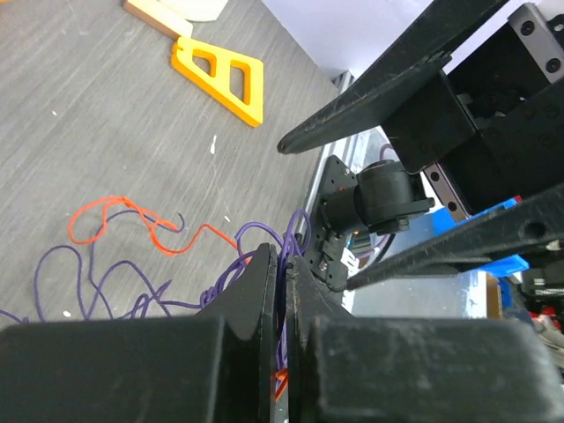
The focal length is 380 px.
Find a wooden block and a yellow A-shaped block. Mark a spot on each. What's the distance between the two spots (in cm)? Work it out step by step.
Wooden block: at (172, 26), depth: about 43.3 cm
Yellow A-shaped block: at (189, 48), depth: about 44.1 cm
Gap across the image: about 2.9 cm
Depth gap = 44.1 - 43.3 = 0.8 cm
Total distance = sqrt(gap across the image^2 + depth gap^2) = sqrt(2.9^2 + 0.8^2) = 3.0 cm
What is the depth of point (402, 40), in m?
0.175
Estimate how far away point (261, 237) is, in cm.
46.5
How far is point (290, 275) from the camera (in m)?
0.113
